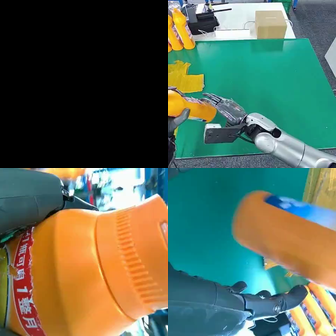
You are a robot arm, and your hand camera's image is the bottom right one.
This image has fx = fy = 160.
(1) What's the range from the camera to point 264,188 in mm?
Solution: 345 mm
(2) what is distance between point 228,218 and point 264,188
I need it in mm.
Solution: 98 mm
(3) Of point 232,209 and point 285,289, which has the smaller depth?
Solution: point 232,209
(4) Let me check the distance from point 187,266 to point 232,201. I need it in mm.
Solution: 198 mm
(5) Point 285,289 and point 288,279: distance in mm?
Solution: 68 mm
